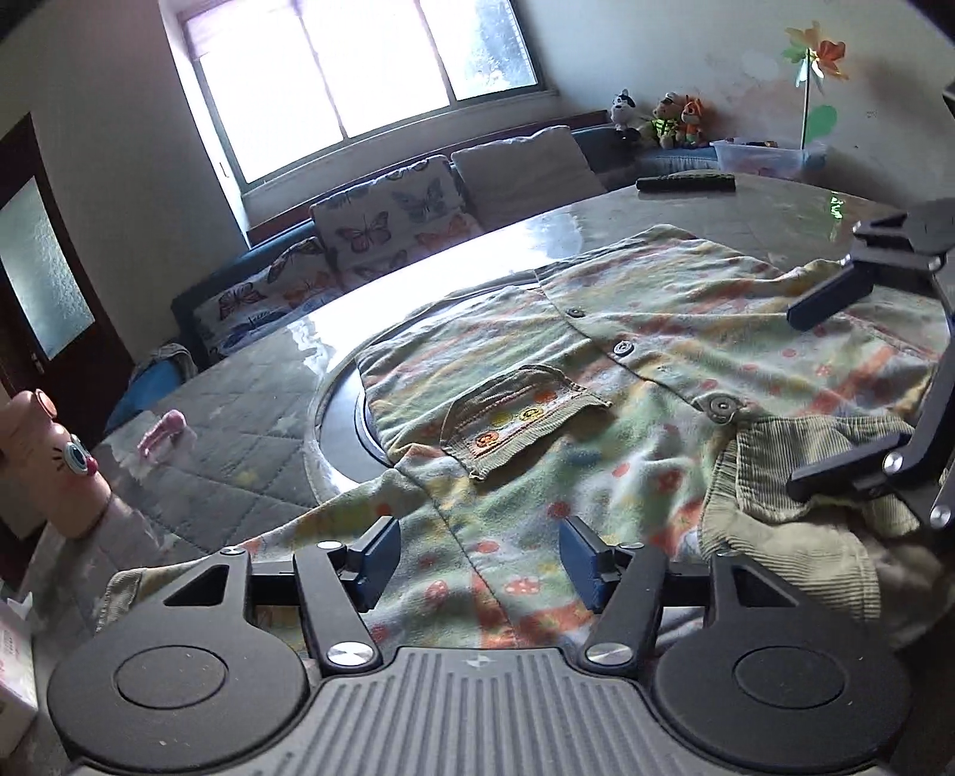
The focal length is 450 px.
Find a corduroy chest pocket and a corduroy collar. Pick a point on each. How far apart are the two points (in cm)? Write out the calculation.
Corduroy chest pocket: pixel (519, 424), depth ≈ 23.5 cm
Corduroy collar: pixel (768, 461), depth ≈ 15.9 cm
Offset across the image ≈ 10.2 cm
Depth offset = 23.5 - 15.9 = 7.6 cm
Distance = sqrt(offset across the image^2 + depth offset^2) = sqrt(10.2^2 + 7.6^2) = 12.7 cm
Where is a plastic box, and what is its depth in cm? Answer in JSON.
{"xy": [766, 159], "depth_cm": 113.7}
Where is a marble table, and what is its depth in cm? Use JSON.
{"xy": [250, 418], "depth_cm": 35.9}
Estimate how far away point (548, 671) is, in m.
0.056
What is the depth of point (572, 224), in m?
0.531
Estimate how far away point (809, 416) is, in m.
0.162
